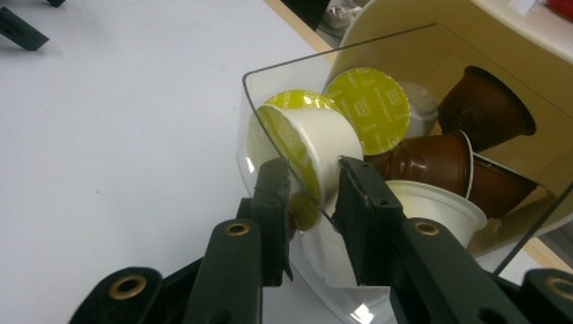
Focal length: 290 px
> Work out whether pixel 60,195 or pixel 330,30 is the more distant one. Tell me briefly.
That would be pixel 330,30.
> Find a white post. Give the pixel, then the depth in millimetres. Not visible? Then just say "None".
None
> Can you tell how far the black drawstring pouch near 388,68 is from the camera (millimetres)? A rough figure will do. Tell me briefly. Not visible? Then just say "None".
None
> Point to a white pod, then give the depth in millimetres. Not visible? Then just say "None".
311,153, 111 millimetres
